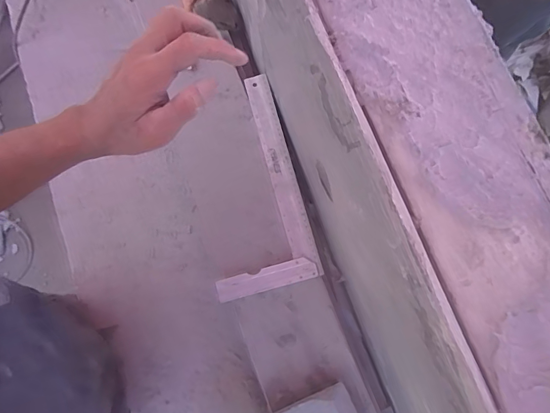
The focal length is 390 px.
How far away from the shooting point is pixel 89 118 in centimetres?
33.9

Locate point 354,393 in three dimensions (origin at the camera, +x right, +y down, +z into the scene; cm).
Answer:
(11.6, 27.4, 57.5)

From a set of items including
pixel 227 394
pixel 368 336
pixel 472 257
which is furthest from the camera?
pixel 227 394

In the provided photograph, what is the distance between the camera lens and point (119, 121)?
0.33m

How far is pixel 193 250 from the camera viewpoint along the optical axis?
0.71m

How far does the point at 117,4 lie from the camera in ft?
2.78

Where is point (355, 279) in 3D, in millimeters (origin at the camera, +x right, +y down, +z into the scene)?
(108, 99, 532)

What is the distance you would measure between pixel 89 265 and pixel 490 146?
670 millimetres

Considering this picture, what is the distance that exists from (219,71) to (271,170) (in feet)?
0.66

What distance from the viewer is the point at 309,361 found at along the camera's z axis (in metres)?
0.59

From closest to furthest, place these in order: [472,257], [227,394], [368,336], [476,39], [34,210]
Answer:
1. [472,257]
2. [476,39]
3. [368,336]
4. [227,394]
5. [34,210]

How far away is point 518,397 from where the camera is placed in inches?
11.19

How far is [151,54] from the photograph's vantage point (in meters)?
0.32

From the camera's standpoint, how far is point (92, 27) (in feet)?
2.80

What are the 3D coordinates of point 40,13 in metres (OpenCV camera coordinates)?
(-0.506, -0.415, 0.846)

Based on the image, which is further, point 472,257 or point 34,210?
point 34,210

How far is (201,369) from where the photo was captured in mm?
672

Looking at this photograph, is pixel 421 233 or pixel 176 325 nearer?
pixel 421 233

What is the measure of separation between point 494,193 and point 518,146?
1.84 inches

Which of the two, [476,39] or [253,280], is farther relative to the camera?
[253,280]

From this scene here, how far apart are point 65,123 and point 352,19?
27.8 centimetres

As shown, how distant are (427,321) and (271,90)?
46.5cm

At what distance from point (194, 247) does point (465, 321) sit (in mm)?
504
